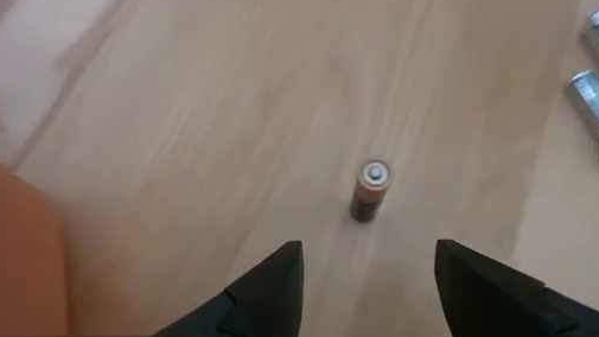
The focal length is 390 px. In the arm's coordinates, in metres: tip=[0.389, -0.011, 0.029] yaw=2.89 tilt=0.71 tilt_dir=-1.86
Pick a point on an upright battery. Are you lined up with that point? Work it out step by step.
Upright battery: pixel (370, 190)
Going straight down, the gripper lands at: (356, 271)
Gap right in the image ≈ 0.000 m
Gap up in the image ≈ 0.016 m
Image right, in the arm's axes = (cos(yaw), sin(yaw)) = (cos(2.89), sin(2.89)) = (-0.969, 0.249)
Image up, in the arm's axes = (-sin(yaw), cos(yaw)) = (-0.249, -0.969)
Move = gap right × image right + gap up × image up = 0.000 × (-0.969, 0.249) + 0.016 × (-0.249, -0.969) = (-0.004, -0.016) m
Goal = tip + move = (0.389, -0.011) + (-0.004, -0.016) = (0.385, -0.027) m
Distance to move = √((-0.004)² + (-0.016)²) = 0.016 m
Lined up (within 0.02 m)? 0.016 < 0.02, so yes
